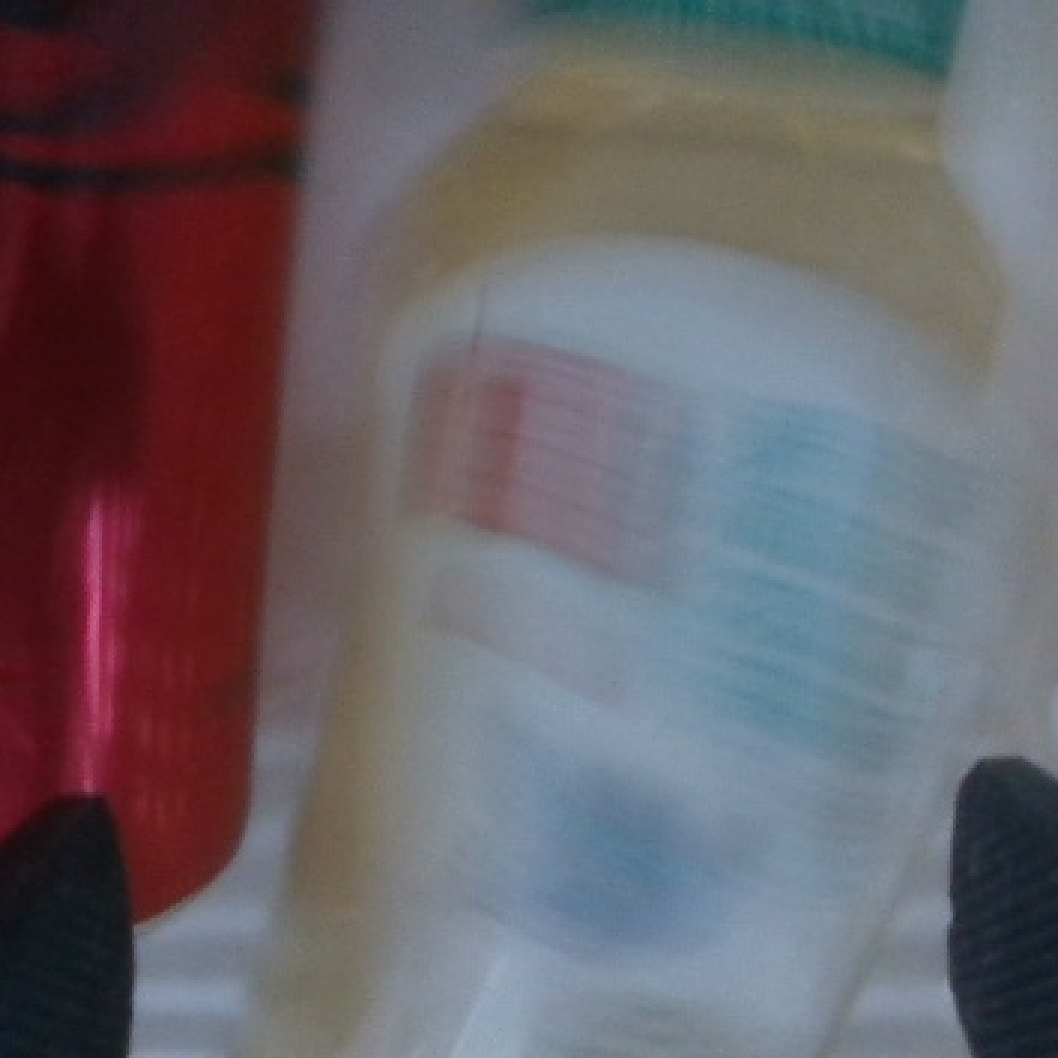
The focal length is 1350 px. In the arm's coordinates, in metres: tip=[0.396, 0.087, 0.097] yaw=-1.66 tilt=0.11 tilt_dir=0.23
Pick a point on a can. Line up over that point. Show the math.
Can: pixel (1, 449)
Where the gripper would land: (554, 633)
Error right in the picture: about -0.064 m
Error up in the picture: about 0.031 m
Picture right, in the arm's axes = (cos(yaw), sin(yaw)) = (cos(-1.66), sin(-1.66)) = (-0.089, -0.996)
Picture up, in the arm's axes = (-sin(yaw), cos(yaw)) = (0.996, -0.089)
Move = error right * picture right + error up * picture up = -0.064 * (-0.089, -0.996) + 0.031 * (0.996, -0.089) = (0.037, 0.061) m
Target = tip + move = (0.396, 0.087) + (0.037, 0.061) = (0.433, 0.148) m
Length of the move = sqrt(0.037^2 + 0.061^2) = 0.071 m
Lined up before moving (within 0.02 m)? 0.071 >= 0.02, so no
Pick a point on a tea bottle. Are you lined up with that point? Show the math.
Tea bottle: pixel (656, 596)
Where the gripper would land: (554, 633)
Error right in the picture: about 0.015 m
Error up in the picture: about 0.005 m
Picture right, in the arm's axes = (cos(yaw), sin(yaw)) = (cos(-1.66), sin(-1.66)) = (-0.089, -0.996)
Picture up, in the arm's axes = (-sin(yaw), cos(yaw)) = (0.996, -0.089)
Move = error right * picture right + error up * picture up = 0.015 * (-0.089, -0.996) + 0.005 * (0.996, -0.089) = (0.004, -0.015) m
Target = tip + move = (0.396, 0.087) + (0.004, -0.015) = (0.400, 0.072) m
Length of the move = sqrt(0.004^2 + (-0.015)^2) = 0.016 m
Lined up (within 0.02 m)? 0.016 < 0.02, so yes
